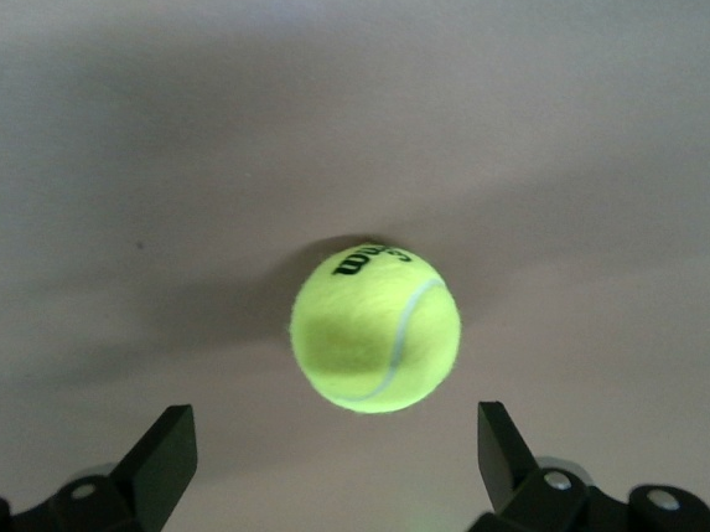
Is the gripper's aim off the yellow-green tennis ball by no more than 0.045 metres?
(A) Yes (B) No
A
